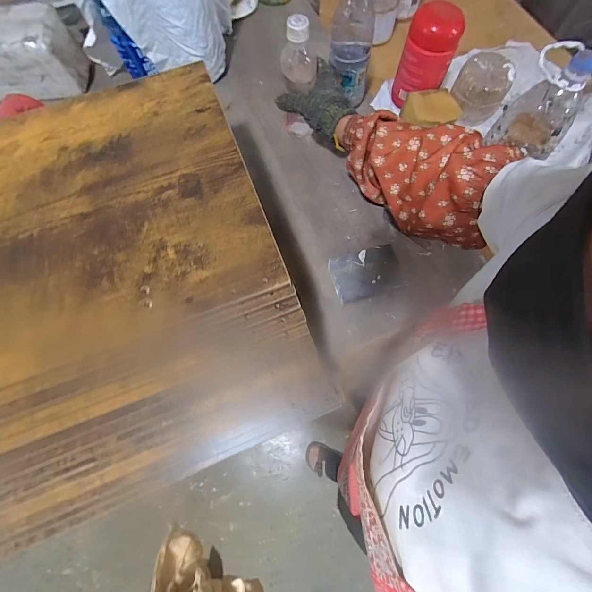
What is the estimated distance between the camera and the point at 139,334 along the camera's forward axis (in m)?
0.280

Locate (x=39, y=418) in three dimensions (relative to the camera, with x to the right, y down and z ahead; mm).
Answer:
(-247, 118, 294)

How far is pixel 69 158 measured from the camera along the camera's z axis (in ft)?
1.134

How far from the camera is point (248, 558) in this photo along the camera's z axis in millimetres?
1067

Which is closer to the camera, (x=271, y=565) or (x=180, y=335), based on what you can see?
(x=180, y=335)

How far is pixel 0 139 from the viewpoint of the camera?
359 millimetres

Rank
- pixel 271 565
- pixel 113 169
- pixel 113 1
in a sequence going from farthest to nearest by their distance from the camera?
pixel 271 565 > pixel 113 1 > pixel 113 169

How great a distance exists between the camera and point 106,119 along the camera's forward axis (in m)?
0.362

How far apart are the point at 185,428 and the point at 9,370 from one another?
0.172 metres

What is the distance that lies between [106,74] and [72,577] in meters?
1.522

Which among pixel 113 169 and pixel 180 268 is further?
pixel 113 169

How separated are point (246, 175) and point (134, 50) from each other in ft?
1.336

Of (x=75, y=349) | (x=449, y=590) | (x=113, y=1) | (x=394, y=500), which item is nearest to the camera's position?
(x=449, y=590)

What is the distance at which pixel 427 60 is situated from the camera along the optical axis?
0.499 metres

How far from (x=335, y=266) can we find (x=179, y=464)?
330 millimetres

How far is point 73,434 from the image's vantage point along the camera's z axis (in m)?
0.308

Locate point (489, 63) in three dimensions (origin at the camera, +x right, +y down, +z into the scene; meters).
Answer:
(0.325, -0.390, 0.512)

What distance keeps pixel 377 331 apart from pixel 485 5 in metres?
0.776

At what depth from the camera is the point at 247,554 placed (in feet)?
3.517

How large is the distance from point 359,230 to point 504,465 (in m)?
0.381

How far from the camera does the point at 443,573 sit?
0.594ft

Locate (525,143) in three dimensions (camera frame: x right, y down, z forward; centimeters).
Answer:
(35.8, -23.8, 47.7)

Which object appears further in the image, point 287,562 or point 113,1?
point 287,562
